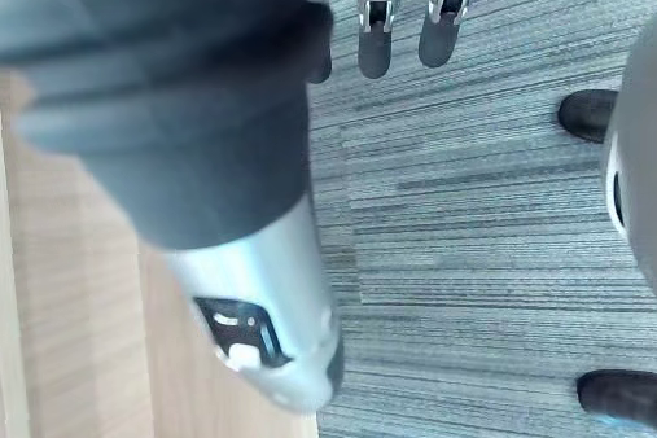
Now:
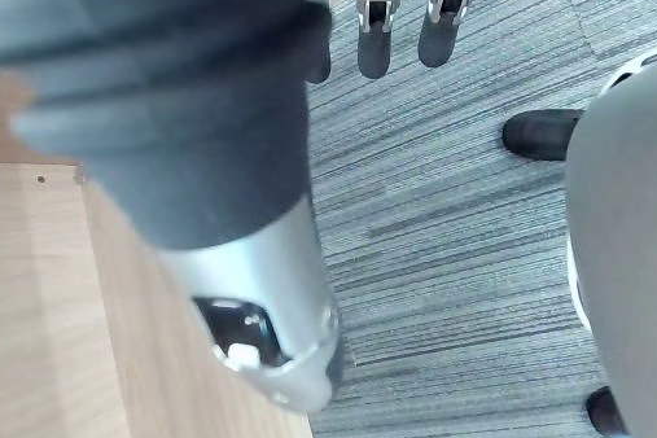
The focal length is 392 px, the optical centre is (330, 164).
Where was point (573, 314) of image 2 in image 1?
[586, 298]
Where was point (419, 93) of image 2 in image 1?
[479, 51]
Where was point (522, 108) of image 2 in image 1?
[588, 84]
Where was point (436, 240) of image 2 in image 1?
[464, 204]
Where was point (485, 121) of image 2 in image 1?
[543, 92]
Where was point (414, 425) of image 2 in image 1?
[406, 367]
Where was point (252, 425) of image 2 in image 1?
hidden
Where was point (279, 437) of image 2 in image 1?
hidden
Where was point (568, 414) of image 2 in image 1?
[557, 386]
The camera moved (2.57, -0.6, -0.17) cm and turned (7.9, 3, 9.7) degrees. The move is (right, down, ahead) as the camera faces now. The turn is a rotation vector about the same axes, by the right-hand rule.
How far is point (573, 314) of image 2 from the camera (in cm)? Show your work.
In image 1: (586, 298)
Lens distortion: small
With the camera's turn undone = (586, 298) rotated by (-7.9, -3, -9.7) degrees = (593, 310)
Parallax in x = 593 - 573 = 20 px
Pixels from centre = 593 - 330 = 263 px
Depth = (focal length * move right - pixels from centre * move ahead) / parallax = (392 * 2.57 - 263 * (-0.17)) / 20 = (1007.44 - (-44.71)) / 20 = 1052.15 / 20 = 52.6 cm
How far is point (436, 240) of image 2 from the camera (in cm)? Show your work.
In image 1: (464, 204)
Lens distortion: small
With the camera's turn undone = (464, 204) rotated by (-7.9, -3, -9.7) degrees = (453, 237)
Parallax in x = 453 - 436 = 17 px
Pixels from centre = 453 - 330 = 123 px
Depth = (focal length * move right - pixels from centre * move ahead) / parallax = (392 * 2.57 - 123 * (-0.17)) / 17 = (1007.44 - (-20.91)) / 17 = 1028.35 / 17 = 60.5 cm
